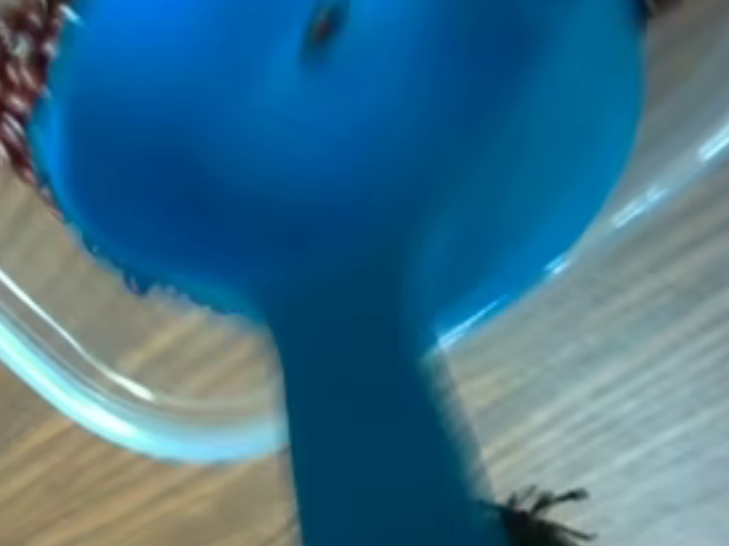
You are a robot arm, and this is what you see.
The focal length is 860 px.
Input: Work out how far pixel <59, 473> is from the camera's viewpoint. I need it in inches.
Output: 10.9 inches
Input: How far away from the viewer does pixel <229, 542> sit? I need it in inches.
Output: 11.0 inches
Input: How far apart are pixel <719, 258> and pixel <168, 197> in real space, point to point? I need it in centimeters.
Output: 13.6 centimeters
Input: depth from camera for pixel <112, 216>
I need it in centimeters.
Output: 13.9 centimeters
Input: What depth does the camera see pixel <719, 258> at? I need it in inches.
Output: 8.6 inches
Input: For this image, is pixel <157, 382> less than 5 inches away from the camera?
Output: no
